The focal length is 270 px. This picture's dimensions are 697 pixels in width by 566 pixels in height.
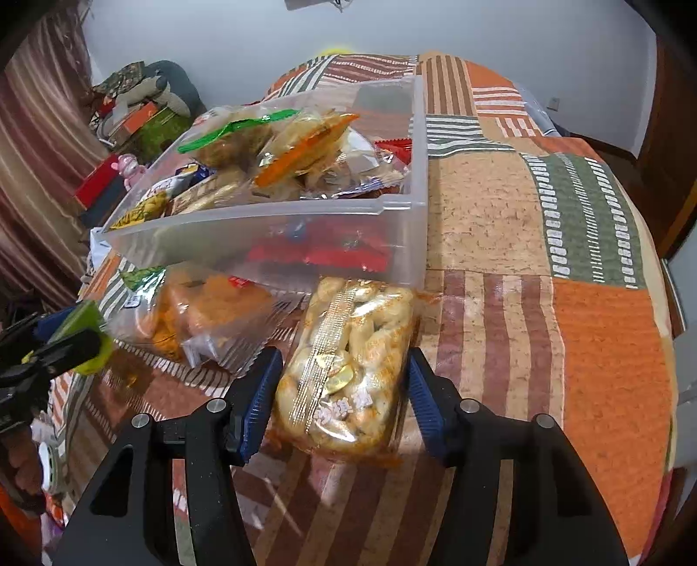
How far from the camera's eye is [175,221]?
0.118 metres

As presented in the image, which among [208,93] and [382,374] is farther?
[208,93]

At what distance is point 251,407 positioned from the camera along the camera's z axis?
0.076 metres

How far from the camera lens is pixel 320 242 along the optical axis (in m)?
0.111

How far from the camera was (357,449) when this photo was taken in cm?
8.1

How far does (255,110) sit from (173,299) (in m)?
0.193

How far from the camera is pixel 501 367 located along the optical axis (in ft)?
0.351

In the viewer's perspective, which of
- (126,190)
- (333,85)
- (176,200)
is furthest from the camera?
(126,190)

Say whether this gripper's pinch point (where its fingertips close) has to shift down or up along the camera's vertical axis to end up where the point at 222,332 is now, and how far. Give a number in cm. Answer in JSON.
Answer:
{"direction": "up", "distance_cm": 1.9}

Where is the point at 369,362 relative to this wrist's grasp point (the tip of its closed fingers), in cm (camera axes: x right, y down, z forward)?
(1.0, -0.9, -3.1)

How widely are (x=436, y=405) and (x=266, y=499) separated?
0.089m

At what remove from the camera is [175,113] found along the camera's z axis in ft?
3.774

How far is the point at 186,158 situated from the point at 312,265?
0.765ft

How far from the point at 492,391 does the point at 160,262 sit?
22.5cm

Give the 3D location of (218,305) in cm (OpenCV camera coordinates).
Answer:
(-5.7, 0.8, 11.7)

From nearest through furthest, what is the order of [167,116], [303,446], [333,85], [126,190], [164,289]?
[303,446] → [164,289] → [333,85] → [126,190] → [167,116]

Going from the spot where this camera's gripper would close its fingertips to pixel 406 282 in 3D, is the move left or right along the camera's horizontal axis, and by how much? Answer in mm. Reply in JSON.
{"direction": "right", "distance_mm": 30}

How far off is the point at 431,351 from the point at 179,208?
0.586 ft

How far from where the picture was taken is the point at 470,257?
0.480 feet

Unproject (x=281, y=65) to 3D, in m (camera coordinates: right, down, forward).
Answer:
(-0.334, -1.255, 1.090)

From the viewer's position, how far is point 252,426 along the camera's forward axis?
0.237ft

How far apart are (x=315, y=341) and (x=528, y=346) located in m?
0.104

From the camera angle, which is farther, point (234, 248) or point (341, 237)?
point (234, 248)

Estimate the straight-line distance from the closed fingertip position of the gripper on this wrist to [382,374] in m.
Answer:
0.037

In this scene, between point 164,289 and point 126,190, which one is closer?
point 164,289

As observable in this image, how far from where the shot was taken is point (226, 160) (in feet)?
0.516

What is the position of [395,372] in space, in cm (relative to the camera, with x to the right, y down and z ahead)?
(2.1, 3.2, 9.8)
